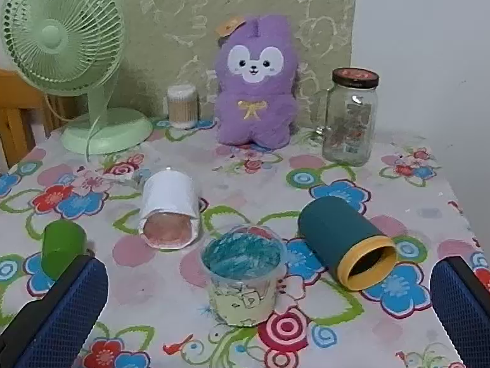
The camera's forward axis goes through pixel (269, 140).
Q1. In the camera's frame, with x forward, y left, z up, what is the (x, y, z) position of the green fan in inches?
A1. 18.9, 11.6, 6.9

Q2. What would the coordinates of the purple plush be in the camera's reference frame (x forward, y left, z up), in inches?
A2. 24.5, 0.6, 5.4

